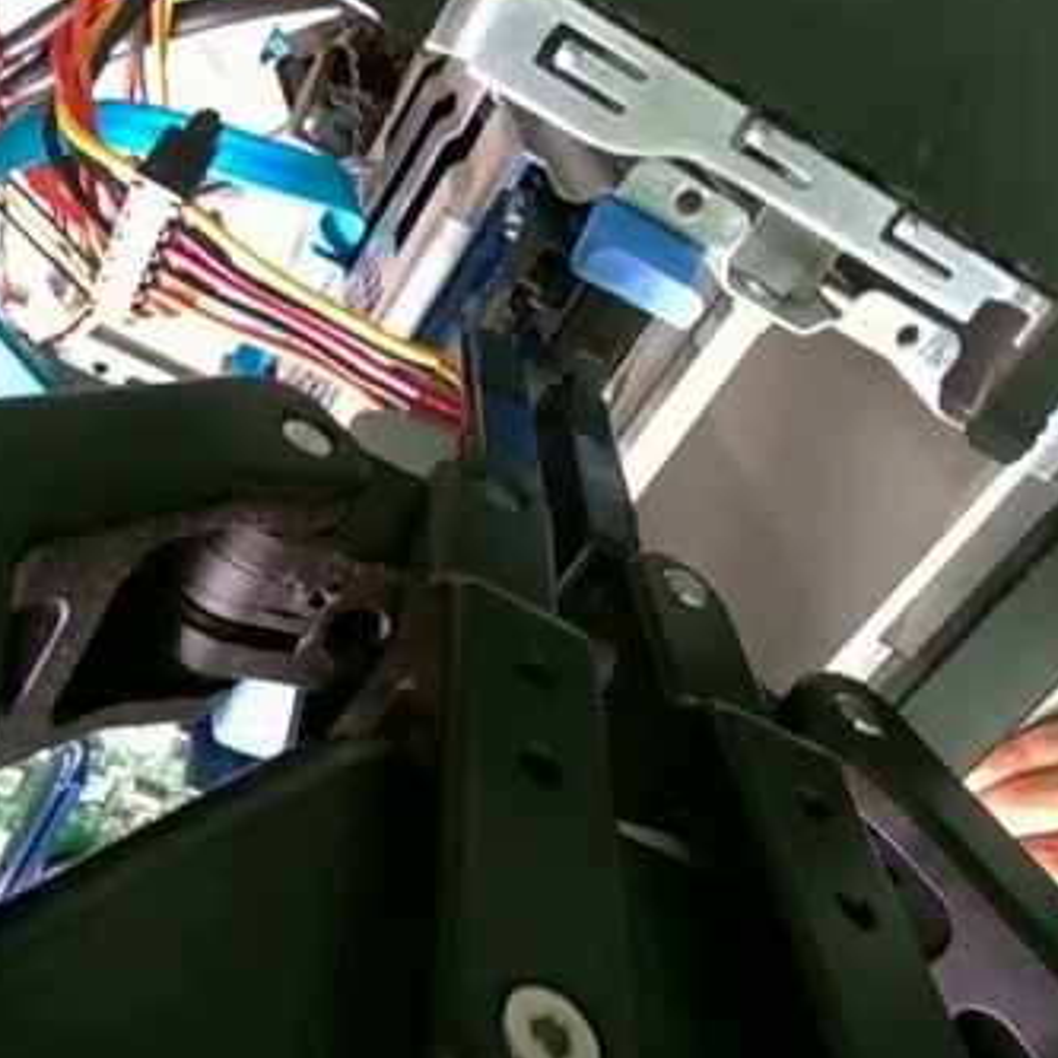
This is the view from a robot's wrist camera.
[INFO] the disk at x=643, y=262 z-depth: 15 centimeters
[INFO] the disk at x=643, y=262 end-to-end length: 2 centimeters
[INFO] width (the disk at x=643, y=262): 1 centimeter
